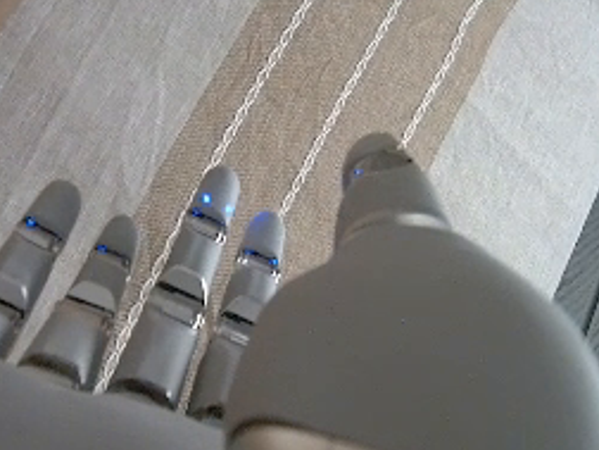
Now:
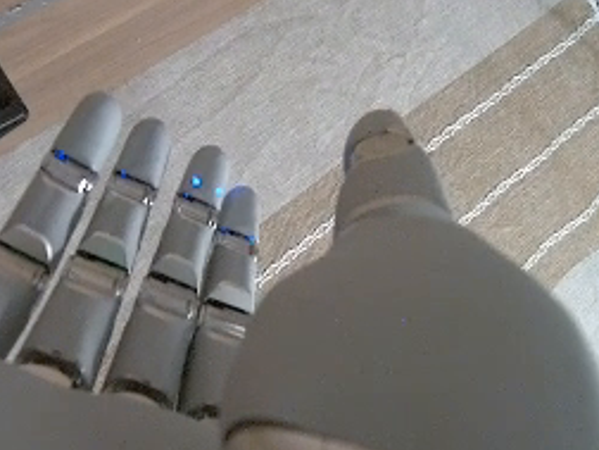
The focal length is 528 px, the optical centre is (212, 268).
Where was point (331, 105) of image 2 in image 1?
out of view
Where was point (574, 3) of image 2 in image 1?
out of view
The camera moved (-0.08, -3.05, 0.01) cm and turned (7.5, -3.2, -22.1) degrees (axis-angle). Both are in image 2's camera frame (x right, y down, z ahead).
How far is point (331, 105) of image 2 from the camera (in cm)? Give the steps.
Same point in image 1: out of view, so can't triangulate
Depth: about 72.2 cm
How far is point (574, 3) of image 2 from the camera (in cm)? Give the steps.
Same point in image 1: out of view, so can't triangulate
Depth: about 84.5 cm
